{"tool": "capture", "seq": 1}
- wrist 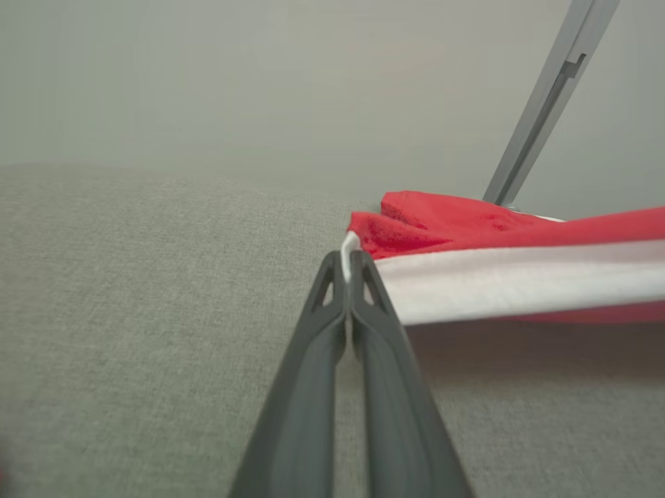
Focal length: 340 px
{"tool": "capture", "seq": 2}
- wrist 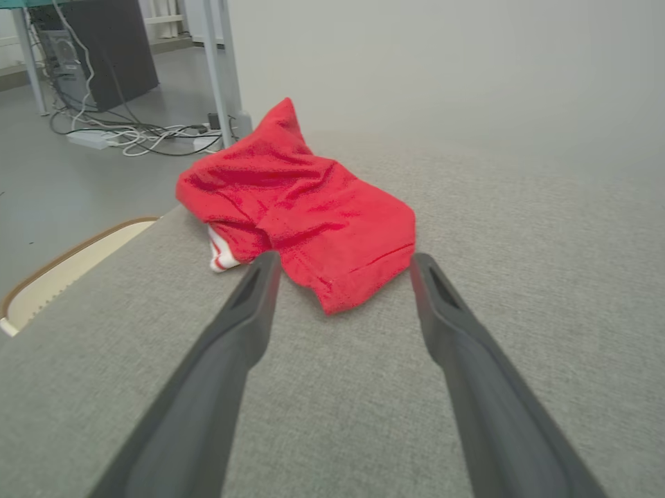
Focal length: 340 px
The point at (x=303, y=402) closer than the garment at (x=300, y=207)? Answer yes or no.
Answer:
yes
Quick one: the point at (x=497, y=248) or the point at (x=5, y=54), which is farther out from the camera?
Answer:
point at (x=5, y=54)
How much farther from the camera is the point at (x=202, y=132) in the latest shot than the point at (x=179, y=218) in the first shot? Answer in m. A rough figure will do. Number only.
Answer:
1.19
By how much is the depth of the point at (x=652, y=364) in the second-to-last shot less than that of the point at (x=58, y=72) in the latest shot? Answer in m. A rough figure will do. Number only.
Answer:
1.30
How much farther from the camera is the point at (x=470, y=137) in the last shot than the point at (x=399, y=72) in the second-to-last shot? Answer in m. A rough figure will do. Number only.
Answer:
0.21
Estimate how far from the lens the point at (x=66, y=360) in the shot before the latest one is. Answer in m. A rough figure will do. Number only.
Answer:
0.15
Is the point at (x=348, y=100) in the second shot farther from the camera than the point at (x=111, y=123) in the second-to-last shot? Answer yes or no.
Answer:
yes
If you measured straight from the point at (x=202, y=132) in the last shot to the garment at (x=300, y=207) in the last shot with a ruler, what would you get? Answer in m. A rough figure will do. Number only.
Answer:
1.36
